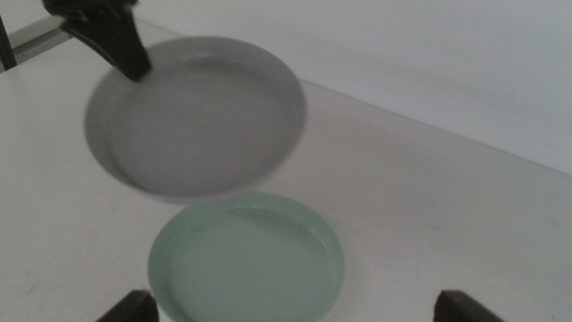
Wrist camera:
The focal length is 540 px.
The estimated depth of the held bowl at 196,113 from the camera is 47.0 centimeters.
Between the surface at 161,259 and the surface at 342,137, the more distant from the lens is the surface at 342,137.
In this photo, of the surface at 420,137 and the surface at 331,292, the more distant one is the surface at 420,137.
The distance from the camera to the surface at 235,299 comes out to 48.9 centimeters.
